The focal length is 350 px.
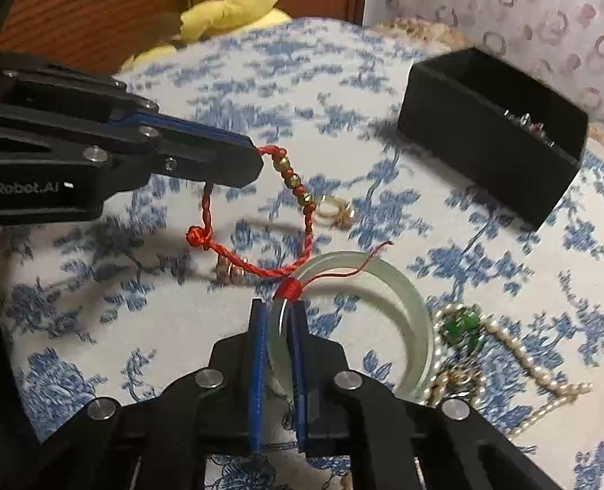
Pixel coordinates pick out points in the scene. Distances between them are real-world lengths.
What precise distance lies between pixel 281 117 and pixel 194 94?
0.085 metres

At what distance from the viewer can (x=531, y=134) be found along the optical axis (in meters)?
0.165

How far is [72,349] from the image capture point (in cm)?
12.8

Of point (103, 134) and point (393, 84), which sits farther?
point (393, 84)

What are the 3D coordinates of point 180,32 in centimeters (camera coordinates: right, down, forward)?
(-20.8, -37.2, 49.9)

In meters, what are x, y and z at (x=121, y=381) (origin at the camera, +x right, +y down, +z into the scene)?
(-0.075, 0.059, 0.124)

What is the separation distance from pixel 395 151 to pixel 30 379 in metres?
0.257

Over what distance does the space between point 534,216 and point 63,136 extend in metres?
0.249

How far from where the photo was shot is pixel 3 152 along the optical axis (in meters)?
0.060

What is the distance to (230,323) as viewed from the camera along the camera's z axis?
14.7cm

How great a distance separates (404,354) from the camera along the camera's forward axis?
143 millimetres

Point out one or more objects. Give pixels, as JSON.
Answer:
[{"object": "beaded red cord bracelet", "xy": [296, 207]}]

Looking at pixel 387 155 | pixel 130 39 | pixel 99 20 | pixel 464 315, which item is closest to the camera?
pixel 464 315

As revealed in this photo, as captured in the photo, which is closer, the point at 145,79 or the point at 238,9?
the point at 145,79

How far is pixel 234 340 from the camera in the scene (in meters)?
0.100

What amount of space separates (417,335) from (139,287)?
0.433ft

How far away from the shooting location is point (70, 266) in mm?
155

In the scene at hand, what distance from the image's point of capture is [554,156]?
16.0 cm
